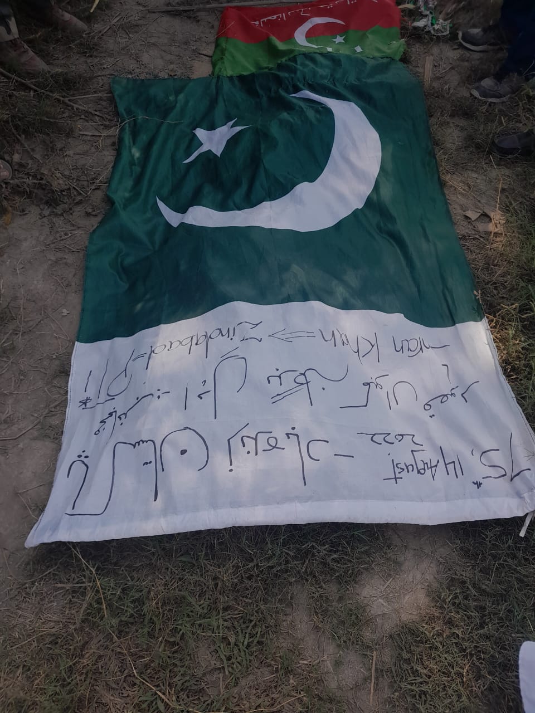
I want to know how far the shoe at [498, 88] is from the camera. (Unit: metres)
It's roughly 2.08 m from the lens.
With the gripper opened to 0.057 m, will the shoe at [498, 88] fit between the fingers?
no
